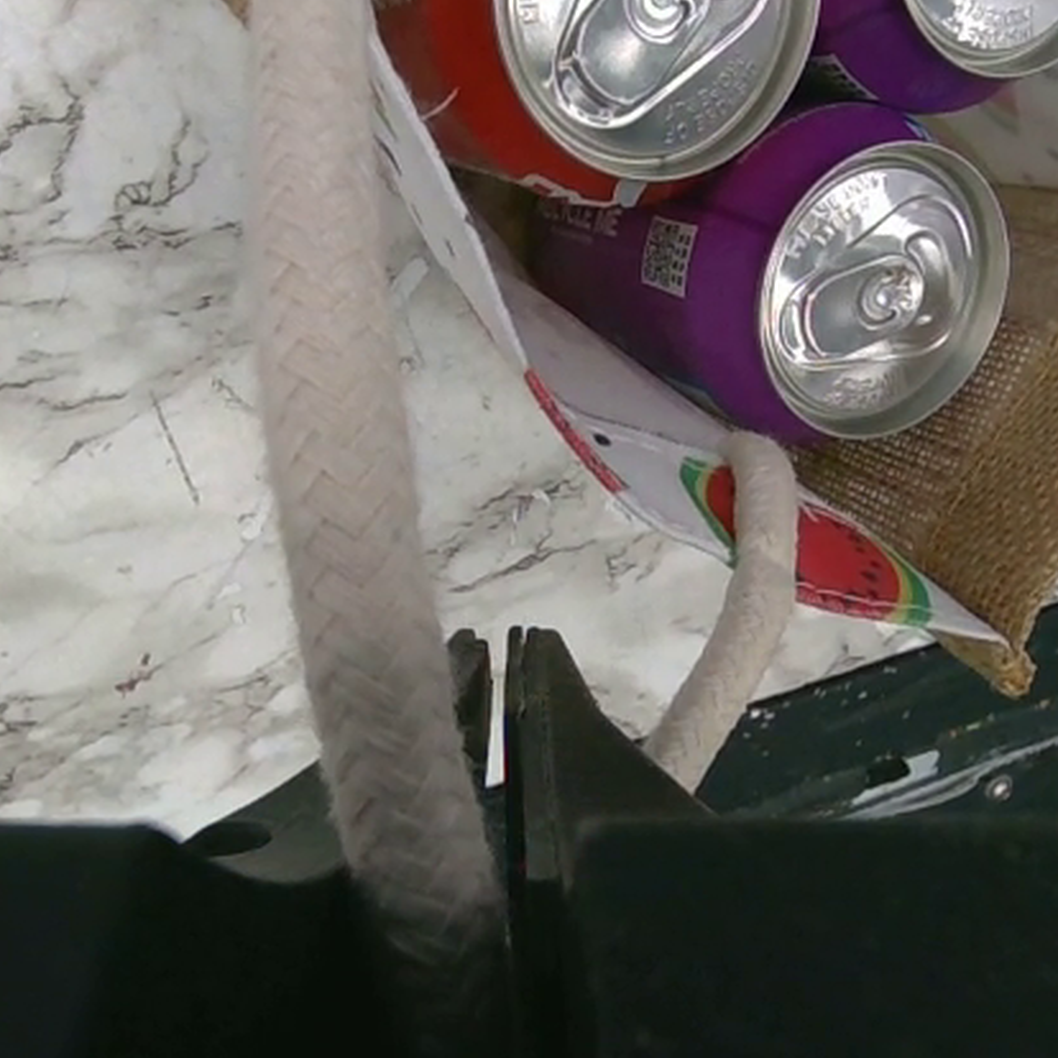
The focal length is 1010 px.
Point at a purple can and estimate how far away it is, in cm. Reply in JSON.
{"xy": [821, 295], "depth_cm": 17.5}
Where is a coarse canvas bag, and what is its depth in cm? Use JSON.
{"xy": [944, 525], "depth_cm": 18.6}
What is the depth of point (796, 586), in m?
0.151
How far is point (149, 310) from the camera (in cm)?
24.9
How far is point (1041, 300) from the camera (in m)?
0.200
